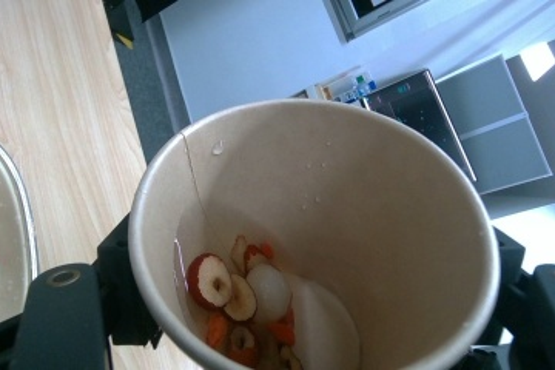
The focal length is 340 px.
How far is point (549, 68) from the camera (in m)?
2.176
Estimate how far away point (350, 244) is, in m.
0.115
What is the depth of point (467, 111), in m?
1.806
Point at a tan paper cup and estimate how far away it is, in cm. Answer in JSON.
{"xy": [339, 232], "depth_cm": 11.7}
